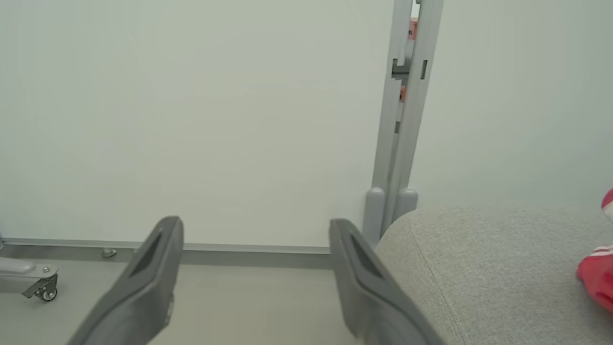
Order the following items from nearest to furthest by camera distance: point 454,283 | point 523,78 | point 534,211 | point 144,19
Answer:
point 454,283 < point 534,211 < point 144,19 < point 523,78

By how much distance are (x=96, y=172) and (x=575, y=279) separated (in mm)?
822

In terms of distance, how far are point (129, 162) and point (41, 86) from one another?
235 millimetres

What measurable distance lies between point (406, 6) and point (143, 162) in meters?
0.59

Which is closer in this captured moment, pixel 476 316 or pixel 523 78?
pixel 476 316

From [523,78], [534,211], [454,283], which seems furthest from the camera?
[523,78]

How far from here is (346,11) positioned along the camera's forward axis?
26.80 inches

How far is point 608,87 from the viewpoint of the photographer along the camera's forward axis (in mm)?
743

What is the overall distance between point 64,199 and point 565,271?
90.6cm

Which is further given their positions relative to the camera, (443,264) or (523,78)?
(523,78)

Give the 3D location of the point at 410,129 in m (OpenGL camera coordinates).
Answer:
(0.199, 0.083, -0.765)

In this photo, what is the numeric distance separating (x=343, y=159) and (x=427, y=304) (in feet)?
1.43

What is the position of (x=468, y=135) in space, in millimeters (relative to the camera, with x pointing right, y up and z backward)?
(307, 68, -771)

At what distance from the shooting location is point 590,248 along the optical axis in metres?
0.40

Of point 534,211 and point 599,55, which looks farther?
point 599,55

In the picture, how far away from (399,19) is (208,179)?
1.561 feet

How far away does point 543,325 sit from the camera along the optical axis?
31.7 centimetres

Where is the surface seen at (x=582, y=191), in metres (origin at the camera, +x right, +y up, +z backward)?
(0.551, -0.041, -0.823)

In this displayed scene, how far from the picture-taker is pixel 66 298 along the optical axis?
29.20 inches

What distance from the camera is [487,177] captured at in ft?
2.64

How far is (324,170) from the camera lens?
2.595ft

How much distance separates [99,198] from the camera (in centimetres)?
78.7

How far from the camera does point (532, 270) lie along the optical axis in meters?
0.38
